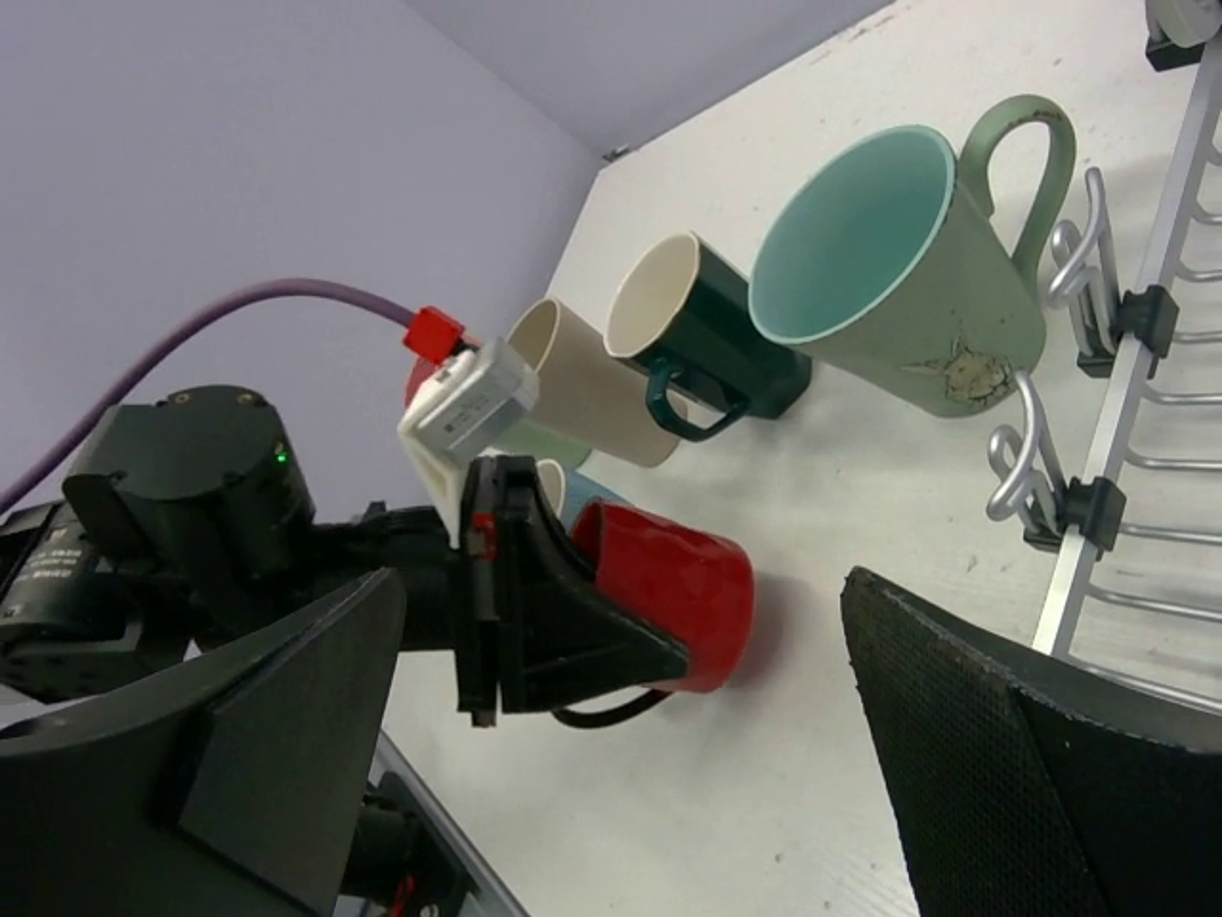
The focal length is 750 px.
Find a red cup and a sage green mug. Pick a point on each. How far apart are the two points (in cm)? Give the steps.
Red cup: pixel (684, 581), depth: about 35.3 cm
Sage green mug: pixel (881, 300), depth: about 28.3 cm
Gap in the image plane: about 13.5 cm
Depth gap = 35.3 - 28.3 = 7.0 cm
Straight-line distance = sqrt(gap in the image plane^2 + depth gap^2) = sqrt(13.5^2 + 7.0^2) = 15.2 cm
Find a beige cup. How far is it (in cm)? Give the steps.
Location: (592, 400)
Edge pixels: (513, 324), (654, 465)
Span in the image = sqrt((654 - 513)^2 + (465 - 324)^2) = 199 px
Physical span: about 14.5 cm
Distance from the camera = focal length * physical span / span in the image = 750 * 14.5 / 199 = 54.6 cm
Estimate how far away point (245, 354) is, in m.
0.778
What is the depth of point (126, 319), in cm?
72.0
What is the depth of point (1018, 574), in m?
0.311
